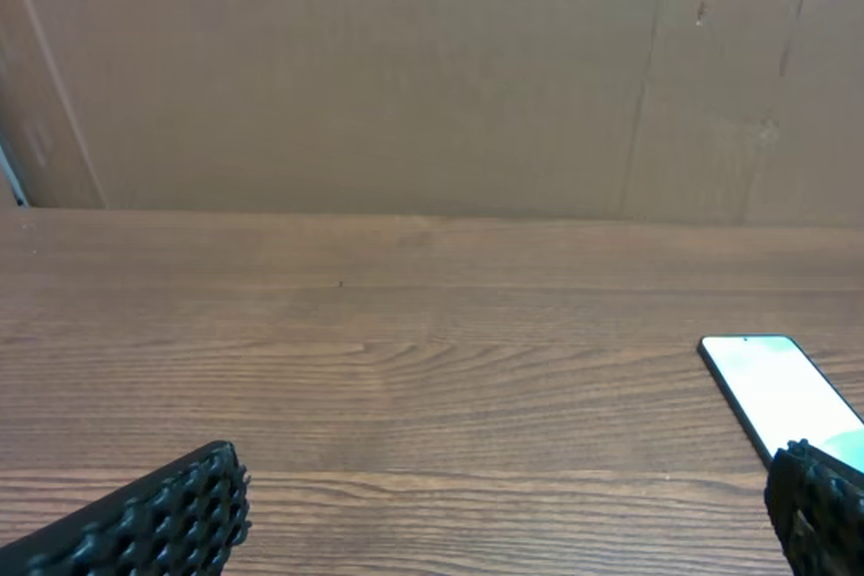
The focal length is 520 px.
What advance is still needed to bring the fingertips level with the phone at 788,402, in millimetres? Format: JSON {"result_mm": 205}
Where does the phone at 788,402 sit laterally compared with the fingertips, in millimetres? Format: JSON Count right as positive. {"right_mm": 192}
